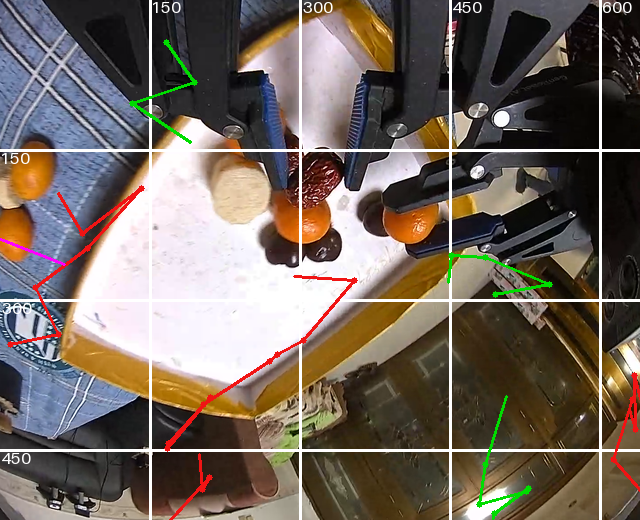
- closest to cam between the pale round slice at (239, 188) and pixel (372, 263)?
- The pale round slice at (239, 188)
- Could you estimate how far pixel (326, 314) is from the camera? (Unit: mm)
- 262 mm
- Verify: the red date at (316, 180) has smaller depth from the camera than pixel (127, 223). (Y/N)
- Y
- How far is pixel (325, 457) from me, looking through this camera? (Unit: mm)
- 2387 mm
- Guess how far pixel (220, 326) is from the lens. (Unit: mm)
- 222 mm
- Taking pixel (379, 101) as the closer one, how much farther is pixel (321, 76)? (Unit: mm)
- 63 mm
